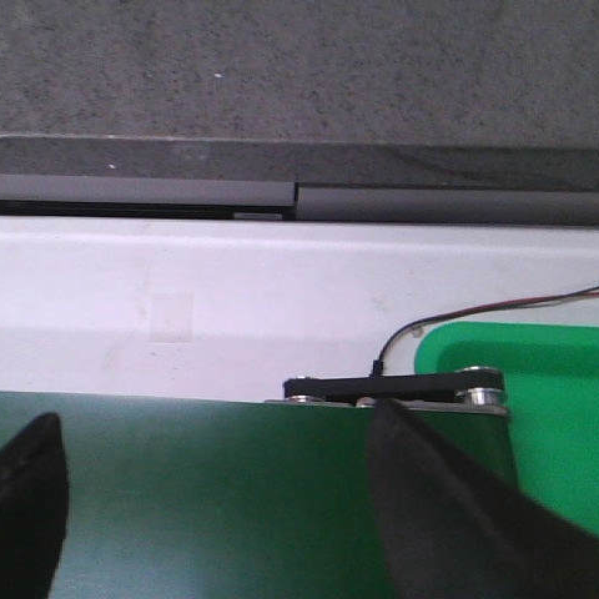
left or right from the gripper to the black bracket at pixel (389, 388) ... right
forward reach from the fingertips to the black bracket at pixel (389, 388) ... 19.3 cm
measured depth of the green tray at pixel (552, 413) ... 38.0 cm
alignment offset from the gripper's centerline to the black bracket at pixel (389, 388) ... right: 9.5 cm, then down: 9.9 cm
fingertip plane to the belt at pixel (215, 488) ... 15.4 cm
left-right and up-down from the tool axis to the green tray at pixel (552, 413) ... right: 20.8 cm, then down: 13.6 cm
